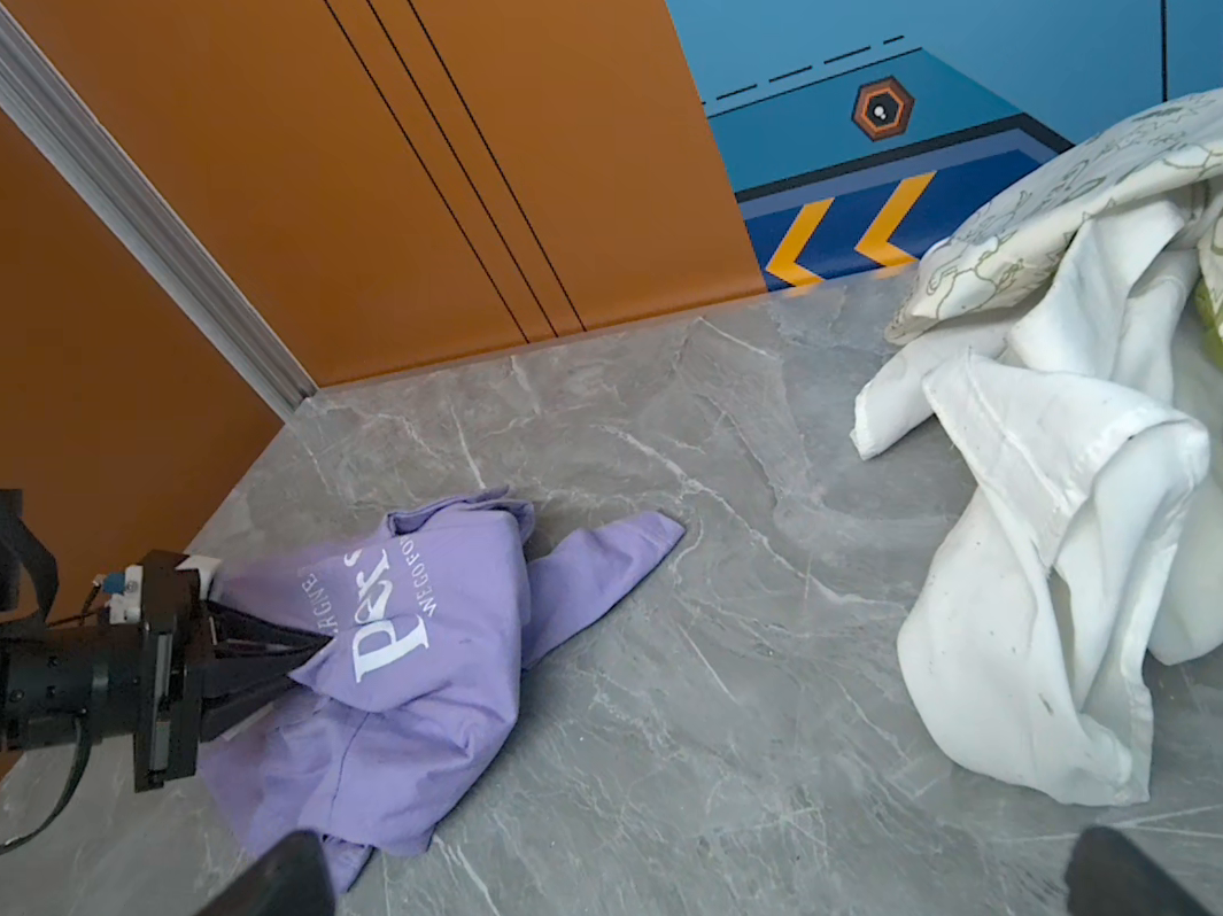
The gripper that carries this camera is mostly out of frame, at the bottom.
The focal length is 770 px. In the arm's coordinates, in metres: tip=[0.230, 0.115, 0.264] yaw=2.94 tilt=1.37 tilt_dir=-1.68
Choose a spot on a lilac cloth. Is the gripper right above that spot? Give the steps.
Lilac cloth: at (430, 598)
Going straight down, the gripper lands: below the image
Offset right in the image ≈ -0.242 m
Offset up in the image ≈ 0.249 m
Image right, in the arm's axes = (cos(yaw), sin(yaw)) = (cos(2.94), sin(2.94)) = (-0.980, 0.200)
Image up, in the arm's axes = (-sin(yaw), cos(yaw)) = (-0.200, -0.980)
Move = offset right × image right + offset up × image up = -0.242 × (-0.980, 0.200) + 0.249 × (-0.200, -0.980) = (0.187, -0.292) m
New position = tip + move = (0.230, 0.115) + (0.187, -0.292) = (0.417, -0.177) m
Length of the move = √(0.187² + (-0.292)²) = 0.347 m
Lined up (within 0.02 m)? 0.347 ≥ 0.02, so no
